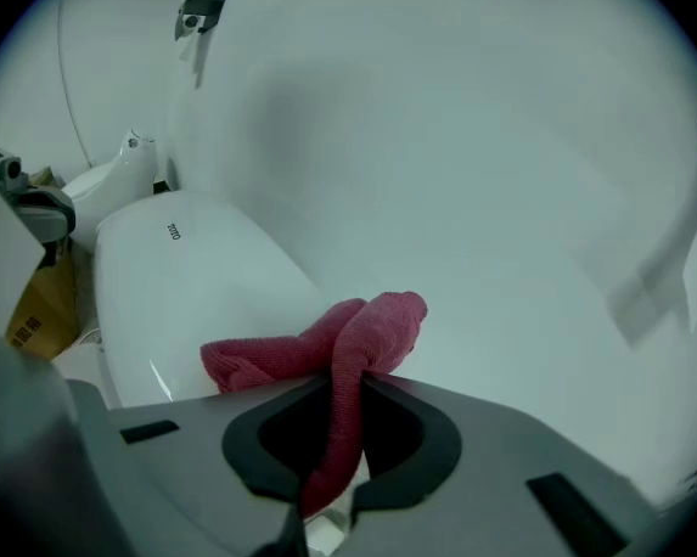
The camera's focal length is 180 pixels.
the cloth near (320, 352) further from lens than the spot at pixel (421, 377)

No

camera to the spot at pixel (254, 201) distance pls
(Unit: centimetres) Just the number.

38.4

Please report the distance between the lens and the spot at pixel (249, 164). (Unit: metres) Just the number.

0.342

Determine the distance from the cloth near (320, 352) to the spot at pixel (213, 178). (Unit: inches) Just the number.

26.7

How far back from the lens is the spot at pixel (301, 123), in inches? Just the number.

9.0

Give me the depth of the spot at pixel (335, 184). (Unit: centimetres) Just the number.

24.8

